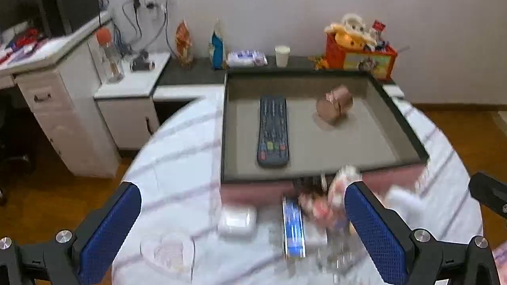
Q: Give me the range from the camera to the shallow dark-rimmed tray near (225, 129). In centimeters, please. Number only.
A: 33.2
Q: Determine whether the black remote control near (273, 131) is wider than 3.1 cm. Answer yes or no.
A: yes
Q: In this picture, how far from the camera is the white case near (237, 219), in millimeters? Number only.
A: 261
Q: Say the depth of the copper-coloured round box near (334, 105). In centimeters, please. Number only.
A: 37.4
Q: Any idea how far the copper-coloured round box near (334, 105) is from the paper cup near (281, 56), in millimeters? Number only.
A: 828
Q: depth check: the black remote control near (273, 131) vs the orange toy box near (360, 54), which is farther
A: orange toy box
